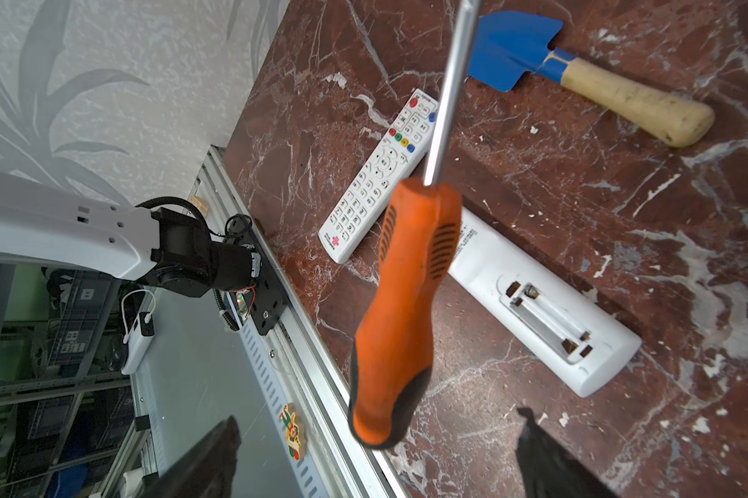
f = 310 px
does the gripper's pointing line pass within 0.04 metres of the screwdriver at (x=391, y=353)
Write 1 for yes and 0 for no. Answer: 1
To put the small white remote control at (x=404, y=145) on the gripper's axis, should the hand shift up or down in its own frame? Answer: Shift up.
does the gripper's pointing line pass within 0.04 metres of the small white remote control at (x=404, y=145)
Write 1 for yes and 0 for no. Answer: 0
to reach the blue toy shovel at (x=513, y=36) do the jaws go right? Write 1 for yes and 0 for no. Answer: 1
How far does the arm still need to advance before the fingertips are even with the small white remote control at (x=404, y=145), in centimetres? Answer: Looks like 25.7 centimetres.
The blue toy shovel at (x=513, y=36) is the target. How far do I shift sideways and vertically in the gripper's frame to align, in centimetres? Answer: Shift 12.1 centimetres to the right and 13.0 centimetres up.
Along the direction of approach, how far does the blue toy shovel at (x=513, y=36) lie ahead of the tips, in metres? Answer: The blue toy shovel at (x=513, y=36): 0.247 metres.
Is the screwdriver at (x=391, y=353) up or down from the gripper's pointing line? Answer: In the end effector's frame, pointing straight at the screwdriver at (x=391, y=353) requires the gripper to move up.
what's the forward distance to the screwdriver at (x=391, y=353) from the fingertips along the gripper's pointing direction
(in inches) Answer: Approximately 0.4 inches.
